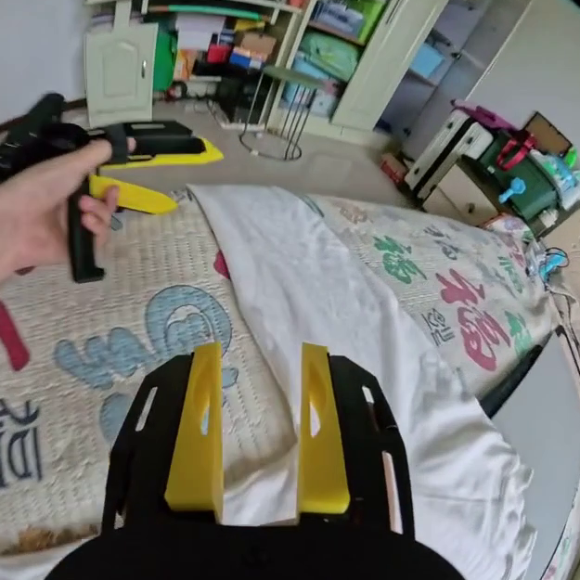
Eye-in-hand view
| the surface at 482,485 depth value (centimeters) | 22.8 |
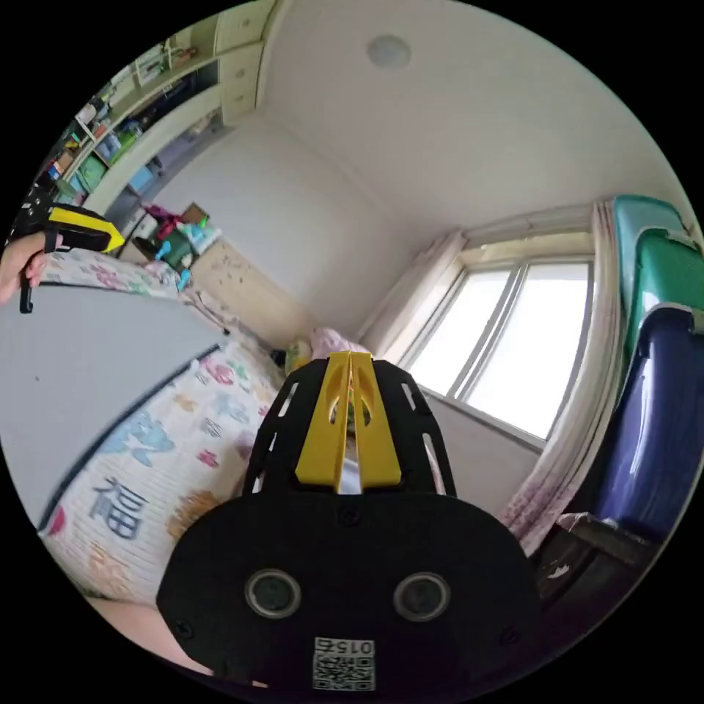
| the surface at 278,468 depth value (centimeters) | 6.1 |
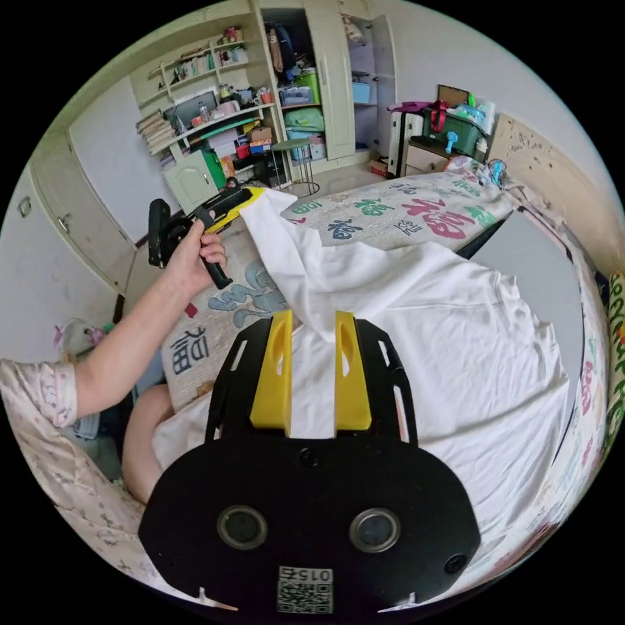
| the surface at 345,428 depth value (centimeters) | 5.9 |
